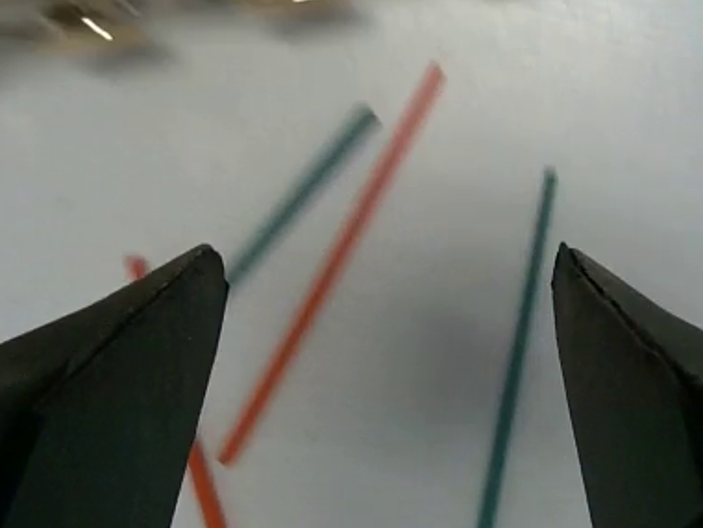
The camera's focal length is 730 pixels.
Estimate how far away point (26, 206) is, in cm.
31.8
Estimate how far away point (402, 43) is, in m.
0.289
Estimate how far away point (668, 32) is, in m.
0.276
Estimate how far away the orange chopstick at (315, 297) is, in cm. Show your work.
Actual size ≈ 19.3 cm
Edge pixels: (226, 461), (439, 70)
Apparent size = √((439 − 226)² + (461 − 70)²) = 445 px
Depth = focal length × actual size ÷ apparent size = 730 × 19.3 ÷ 445 = 31.7 cm
